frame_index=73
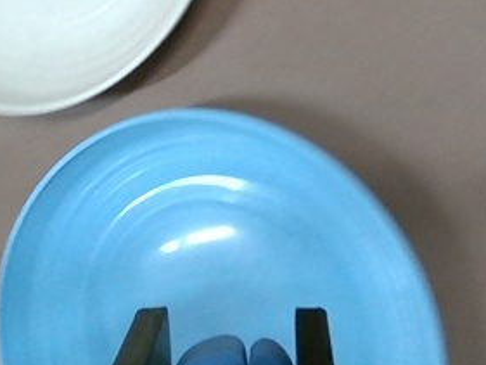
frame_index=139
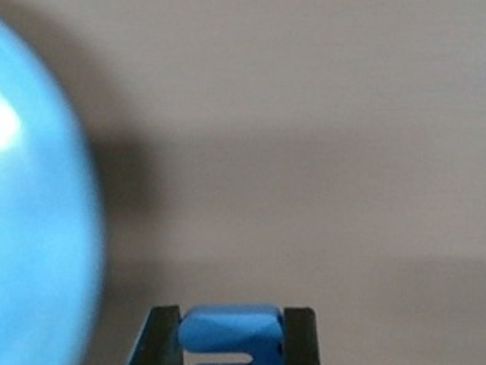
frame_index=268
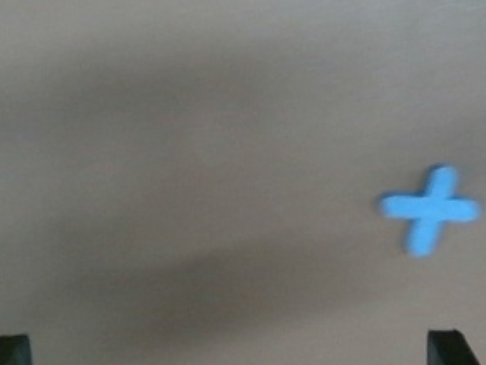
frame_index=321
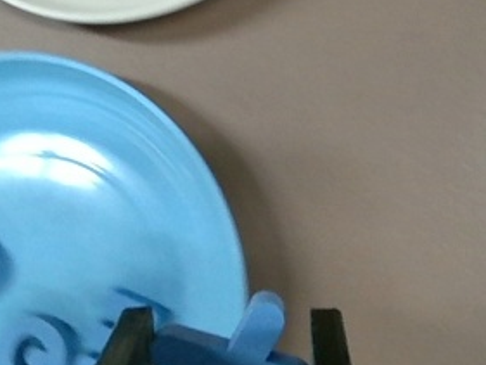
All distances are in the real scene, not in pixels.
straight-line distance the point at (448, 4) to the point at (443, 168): 6.6 cm
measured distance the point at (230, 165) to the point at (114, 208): 5.2 cm
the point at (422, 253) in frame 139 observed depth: 23.9 cm
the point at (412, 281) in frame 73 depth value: 25.0 cm
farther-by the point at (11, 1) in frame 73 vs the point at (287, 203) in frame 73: 4.4 cm
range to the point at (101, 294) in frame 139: 26.8 cm
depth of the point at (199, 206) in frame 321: 26.8 cm
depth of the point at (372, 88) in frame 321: 26.6 cm
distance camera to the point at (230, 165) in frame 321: 27.9 cm
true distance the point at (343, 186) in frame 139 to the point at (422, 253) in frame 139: 3.7 cm
